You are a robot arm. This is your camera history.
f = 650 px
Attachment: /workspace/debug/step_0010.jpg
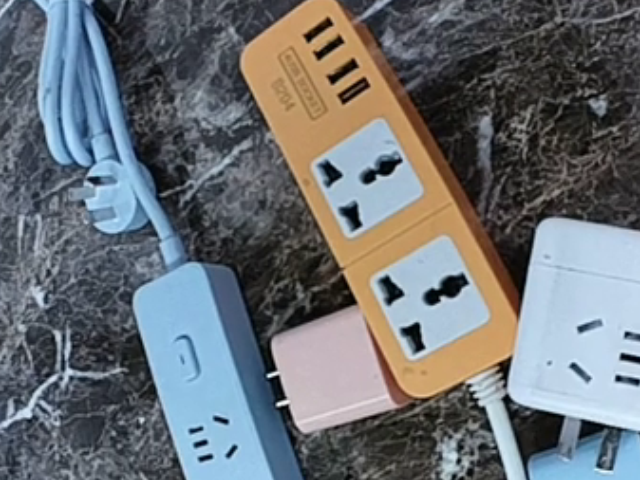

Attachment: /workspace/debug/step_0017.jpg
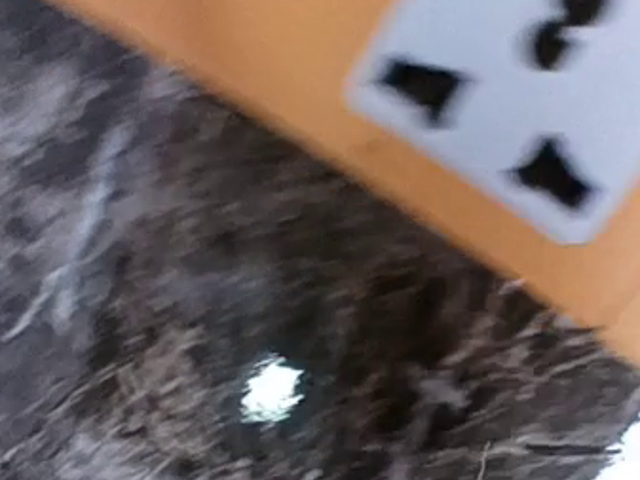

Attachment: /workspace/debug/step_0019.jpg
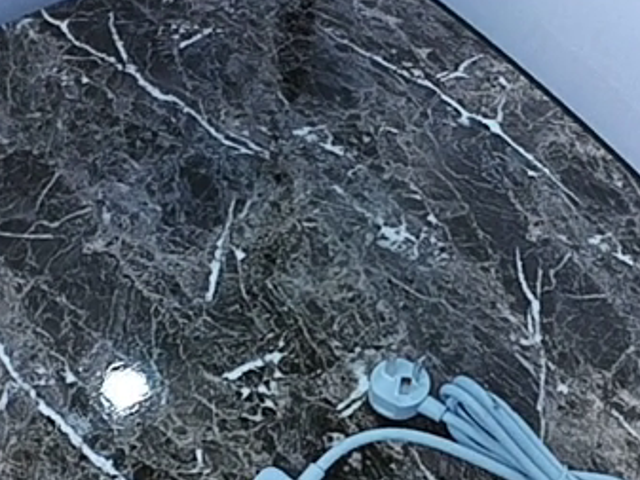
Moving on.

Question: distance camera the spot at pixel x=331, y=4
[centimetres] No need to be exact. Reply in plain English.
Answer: Depth: 62 centimeters.

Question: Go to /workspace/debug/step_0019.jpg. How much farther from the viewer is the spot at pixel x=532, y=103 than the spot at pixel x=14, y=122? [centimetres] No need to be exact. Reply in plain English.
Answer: Depth difference is 10 centimeters.

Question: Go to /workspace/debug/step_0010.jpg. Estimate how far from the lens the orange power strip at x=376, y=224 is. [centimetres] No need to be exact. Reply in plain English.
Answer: 23 centimeters.

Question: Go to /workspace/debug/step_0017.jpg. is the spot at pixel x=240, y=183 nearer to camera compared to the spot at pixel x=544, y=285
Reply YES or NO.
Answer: NO

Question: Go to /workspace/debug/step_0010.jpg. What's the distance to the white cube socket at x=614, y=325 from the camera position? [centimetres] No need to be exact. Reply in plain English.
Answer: The depth is 17 centimeters.

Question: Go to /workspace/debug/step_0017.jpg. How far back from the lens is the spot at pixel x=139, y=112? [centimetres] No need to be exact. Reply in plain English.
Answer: About 12 centimeters.

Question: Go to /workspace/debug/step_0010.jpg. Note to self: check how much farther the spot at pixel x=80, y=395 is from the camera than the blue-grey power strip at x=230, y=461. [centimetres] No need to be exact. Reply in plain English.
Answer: That's about 8 centimeters.

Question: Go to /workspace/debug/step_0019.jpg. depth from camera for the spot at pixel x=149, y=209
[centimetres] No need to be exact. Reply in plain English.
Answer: It's about 45 centimeters away.

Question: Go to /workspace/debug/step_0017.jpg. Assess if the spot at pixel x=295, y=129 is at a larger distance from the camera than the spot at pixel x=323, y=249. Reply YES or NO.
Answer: NO

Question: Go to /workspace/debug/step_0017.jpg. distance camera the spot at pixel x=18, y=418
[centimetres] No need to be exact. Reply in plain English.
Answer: About 14 centimeters.

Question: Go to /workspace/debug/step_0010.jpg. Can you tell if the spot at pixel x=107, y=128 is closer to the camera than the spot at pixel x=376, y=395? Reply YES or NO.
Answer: NO

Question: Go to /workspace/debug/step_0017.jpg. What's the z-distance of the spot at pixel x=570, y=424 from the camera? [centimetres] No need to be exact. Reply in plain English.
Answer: About 11 centimeters.

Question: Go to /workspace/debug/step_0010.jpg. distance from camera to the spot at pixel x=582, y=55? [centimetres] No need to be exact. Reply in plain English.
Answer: Somewhere near 23 centimeters.

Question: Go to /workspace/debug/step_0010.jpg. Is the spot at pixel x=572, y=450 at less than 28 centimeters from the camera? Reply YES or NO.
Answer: YES

